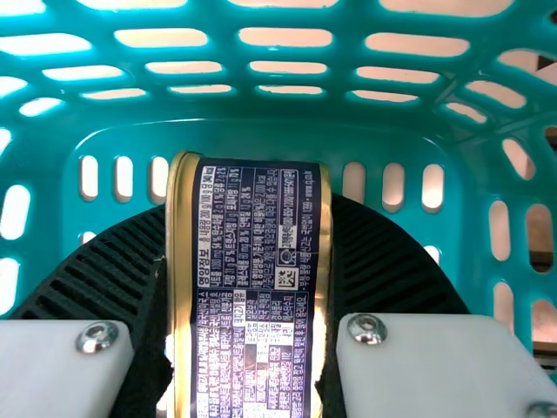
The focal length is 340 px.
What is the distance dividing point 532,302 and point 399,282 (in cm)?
7.6

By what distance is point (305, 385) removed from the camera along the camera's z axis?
10.6 cm

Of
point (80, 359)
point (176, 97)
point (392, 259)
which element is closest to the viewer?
point (80, 359)

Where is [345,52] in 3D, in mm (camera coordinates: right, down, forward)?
(20, -44, 99)

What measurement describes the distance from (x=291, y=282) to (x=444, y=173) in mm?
94

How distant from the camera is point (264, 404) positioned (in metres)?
0.106

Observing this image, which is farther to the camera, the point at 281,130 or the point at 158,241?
the point at 281,130

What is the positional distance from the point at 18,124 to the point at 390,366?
155mm

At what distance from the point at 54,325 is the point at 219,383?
5.6 cm

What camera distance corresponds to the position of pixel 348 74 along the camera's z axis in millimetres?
114

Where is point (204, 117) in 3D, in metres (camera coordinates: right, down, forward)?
(-0.034, -0.039, 0.152)

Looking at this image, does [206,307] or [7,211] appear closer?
[206,307]

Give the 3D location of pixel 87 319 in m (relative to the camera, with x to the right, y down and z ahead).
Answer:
(-0.044, 0.026, 0.077)

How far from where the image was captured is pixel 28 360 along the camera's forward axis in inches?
2.44

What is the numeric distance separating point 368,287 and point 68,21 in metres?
0.103

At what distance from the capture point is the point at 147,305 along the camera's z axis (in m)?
0.081

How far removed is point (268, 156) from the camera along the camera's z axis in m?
0.155

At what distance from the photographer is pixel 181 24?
8.7 cm

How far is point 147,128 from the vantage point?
156mm

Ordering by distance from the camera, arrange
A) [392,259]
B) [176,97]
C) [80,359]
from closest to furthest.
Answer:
1. [80,359]
2. [392,259]
3. [176,97]

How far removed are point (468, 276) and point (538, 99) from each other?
82mm

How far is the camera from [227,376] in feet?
0.346
